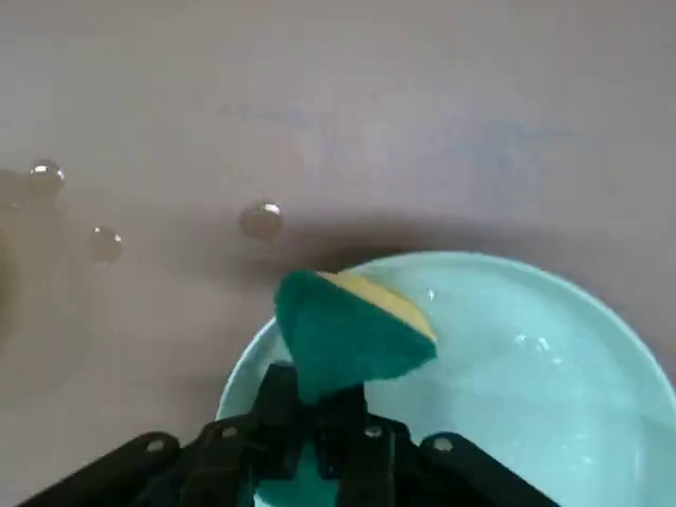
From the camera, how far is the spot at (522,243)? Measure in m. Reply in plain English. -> The depth of the spot at (522,243) is 0.16 metres.
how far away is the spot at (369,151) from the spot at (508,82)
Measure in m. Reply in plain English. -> Taking depth into account, the spot at (508,82) and the spot at (369,151) are 0.06 metres apart.
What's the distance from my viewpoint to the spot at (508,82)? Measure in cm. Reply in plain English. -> The spot at (508,82) lies at roughly 16 centimetres from the camera.
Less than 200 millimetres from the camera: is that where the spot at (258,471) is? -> yes
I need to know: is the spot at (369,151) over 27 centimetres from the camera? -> no
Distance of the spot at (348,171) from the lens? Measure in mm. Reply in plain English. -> The distance between the lens and the spot at (348,171) is 166 millimetres.
